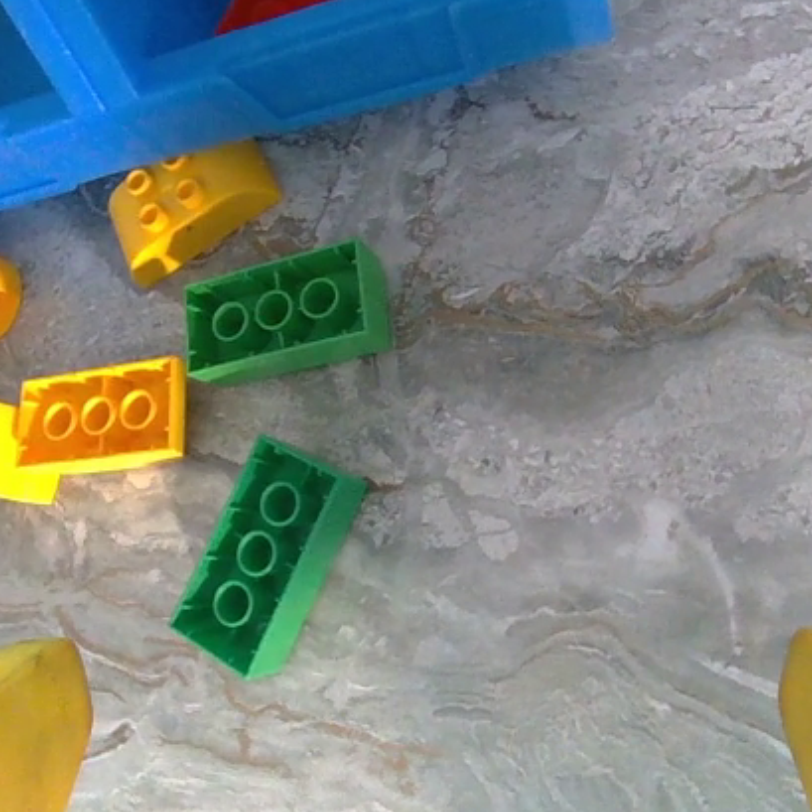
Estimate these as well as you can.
Question: To measure how far the yellow brick at (175, 209) is from the gripper, holding the tape's zero end at the gripper, which way would the tape run as seen from the camera, right or left?
Answer: left

Question: Suppose the picture is drawn on a screen starting at its top row. Which shows up first, the long green brick at (286, 523) or the yellow brick at (175, 209)?
Answer: the yellow brick

Question: If the robot's rightward approach in the camera view was meant to end in line with the long green brick at (286, 523), which error did it make, overshot or stopped short?
Answer: overshot

Question: Trimming one side off the image so that the part of the blue tray at (74, 96) is cut out, which side goes, the left or right?
Answer: left

